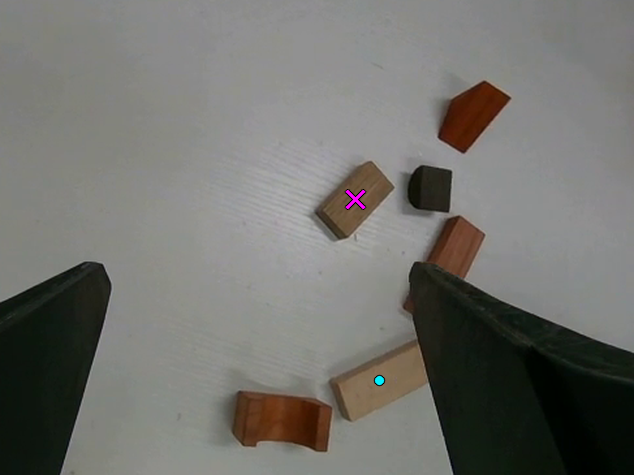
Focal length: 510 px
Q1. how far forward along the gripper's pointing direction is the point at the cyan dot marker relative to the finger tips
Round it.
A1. Only counting the approach direction, the point at the cyan dot marker is forward of the fingertip plane by 0.06 m.

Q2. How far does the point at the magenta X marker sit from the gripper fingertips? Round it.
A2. The distance separating the point at the magenta X marker from the fingertips is 0.25 m.

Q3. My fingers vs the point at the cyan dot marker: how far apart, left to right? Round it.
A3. The off-center distance of the point at the cyan dot marker from the gripper centerline is 0.08 m to the right.

